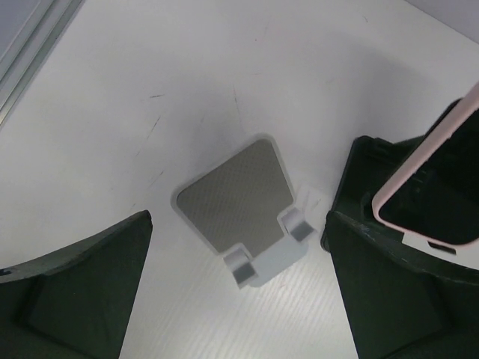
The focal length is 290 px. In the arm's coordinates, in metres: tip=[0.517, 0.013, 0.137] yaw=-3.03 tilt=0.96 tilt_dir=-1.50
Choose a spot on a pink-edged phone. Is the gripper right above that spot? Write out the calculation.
Pink-edged phone: pixel (428, 200)
Where the gripper would land: (231, 212)
Gap right in the image ≈ 0.123 m
Gap up in the image ≈ 0.010 m
Image right, in the arm's axes = (cos(yaw), sin(yaw)) = (cos(-3.03), sin(-3.03)) = (-0.994, -0.111)
Image up, in the arm's axes = (-sin(yaw), cos(yaw)) = (0.111, -0.994)
Move = gap right × image right + gap up × image up = 0.123 × (-0.994, -0.111) + 0.010 × (0.111, -0.994) = (-0.121, -0.024) m
New position = tip + move = (0.517, 0.013) + (-0.121, -0.024) = (0.396, -0.011) m
Length of the move = √((-0.121)² + (-0.024)²) = 0.123 m
Lined up (within 0.02 m)? 0.123 ≥ 0.02, so no
